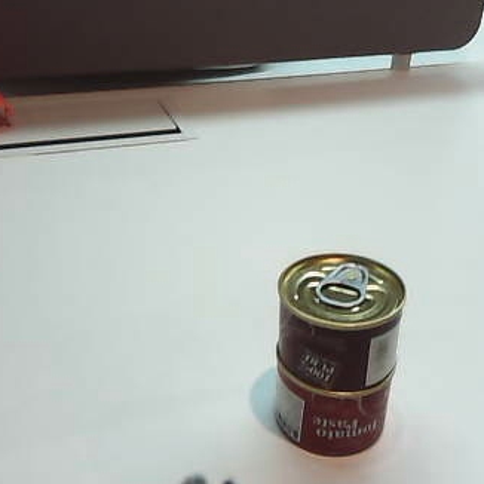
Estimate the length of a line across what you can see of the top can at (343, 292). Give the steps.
True span ≈ 5.3 cm
Edges: (279, 292), (404, 292)
Apparent span = 404 - 279 = 125 px
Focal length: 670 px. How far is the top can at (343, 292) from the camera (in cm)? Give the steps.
Depth = focal length · true span / apparent span = 670 · 5.3 / 125 = 28.4 cm
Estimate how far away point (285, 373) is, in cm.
29.0
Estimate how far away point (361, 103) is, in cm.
72.1
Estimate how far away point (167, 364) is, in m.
0.346
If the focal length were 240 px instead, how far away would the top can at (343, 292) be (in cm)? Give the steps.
Depth = focal length · true span / apparent span = 240 · 5.3 / 125 = 10.2 cm
